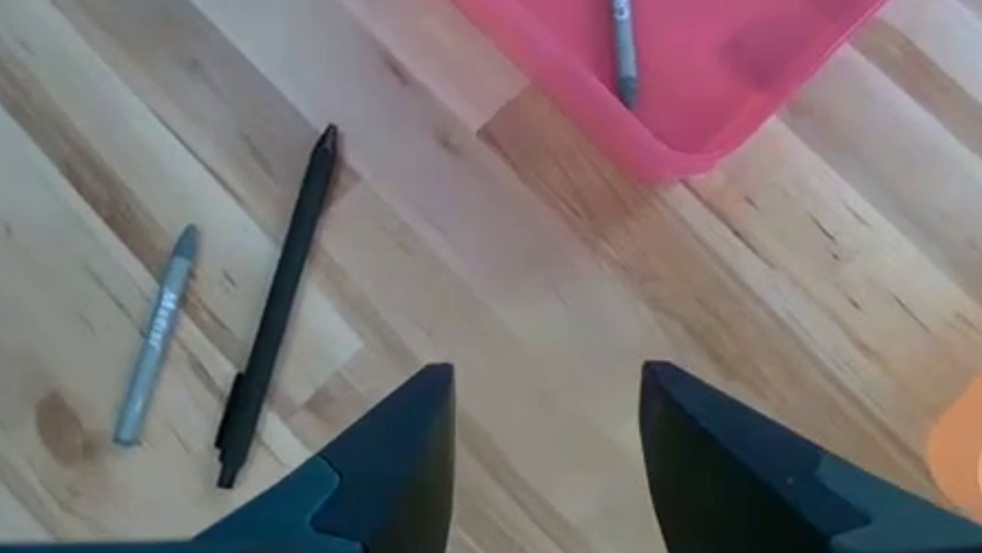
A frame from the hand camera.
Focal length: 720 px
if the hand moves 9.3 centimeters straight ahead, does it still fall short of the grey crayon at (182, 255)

Yep.

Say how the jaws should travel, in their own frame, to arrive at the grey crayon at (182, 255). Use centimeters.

13.3 centimeters left, then 3.9 centimeters down, then 17.2 centimeters forward.

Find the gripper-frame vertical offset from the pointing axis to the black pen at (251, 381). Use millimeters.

81 millimeters down.

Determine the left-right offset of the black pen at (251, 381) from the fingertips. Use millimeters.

103 millimeters left.

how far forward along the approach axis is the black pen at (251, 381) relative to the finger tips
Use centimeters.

14.6 centimeters.

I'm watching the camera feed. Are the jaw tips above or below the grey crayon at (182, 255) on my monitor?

Below.

